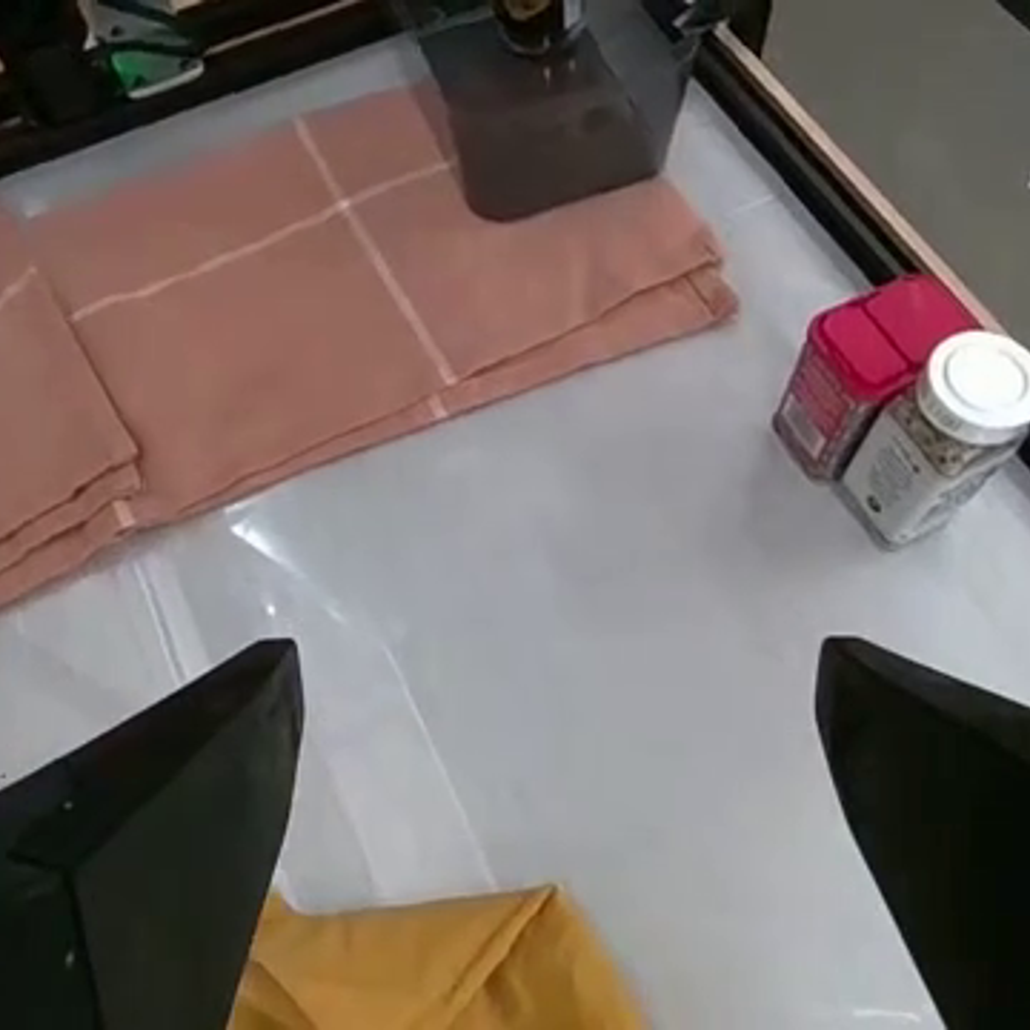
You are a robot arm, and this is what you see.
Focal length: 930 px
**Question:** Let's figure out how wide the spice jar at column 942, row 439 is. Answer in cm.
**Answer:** I'd say 4.9 cm.

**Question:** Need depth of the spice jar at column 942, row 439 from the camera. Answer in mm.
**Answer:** Roughly 366 mm.

